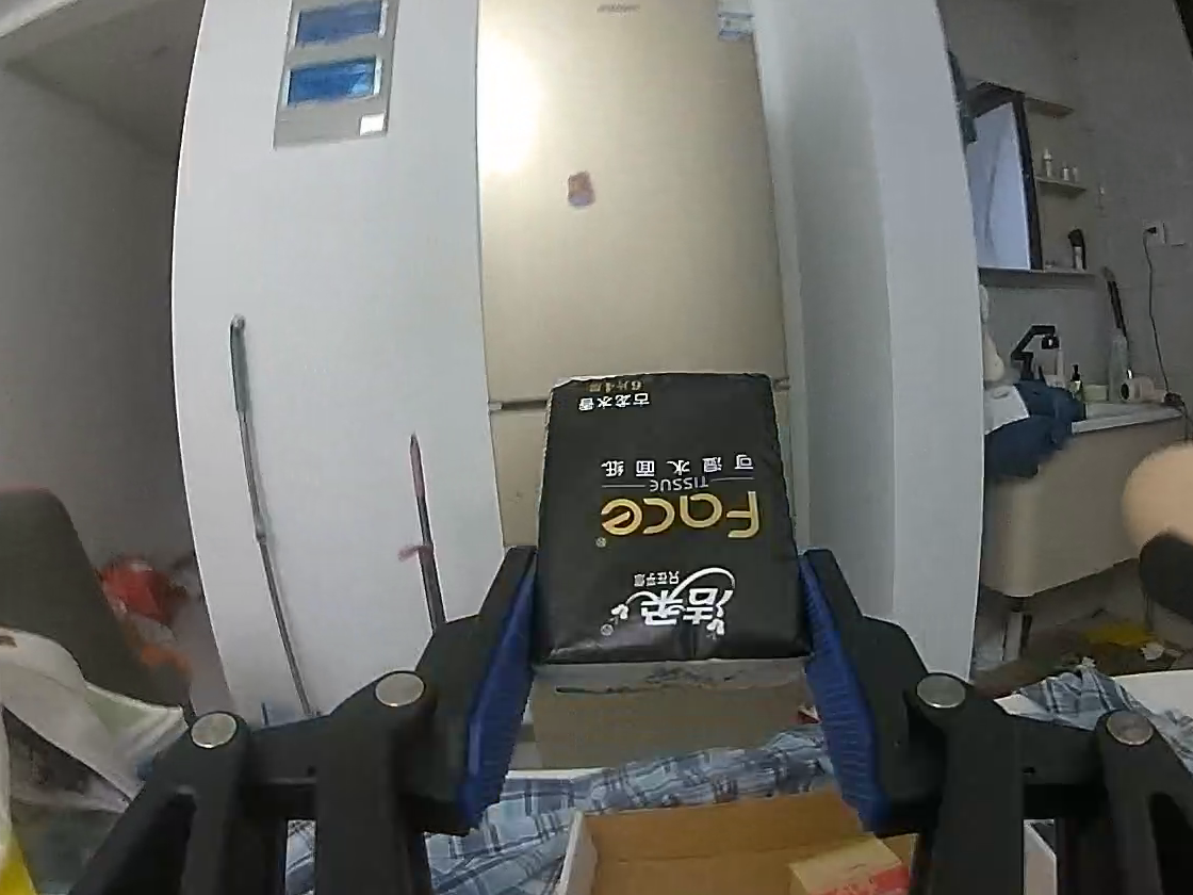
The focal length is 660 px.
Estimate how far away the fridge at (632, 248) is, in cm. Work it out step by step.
Real size: about 51.3 cm
Endpoints: (482, 259), (775, 238)
Apparent size = sqrt((775 - 482)^2 + (259 - 238)^2) = 294 px
Distance from the camera = focal length * real size / apparent size = 660 * 51.3 / 294 = 115.2 cm
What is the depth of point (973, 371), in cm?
132.1
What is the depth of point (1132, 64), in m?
1.617
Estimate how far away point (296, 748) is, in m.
0.062
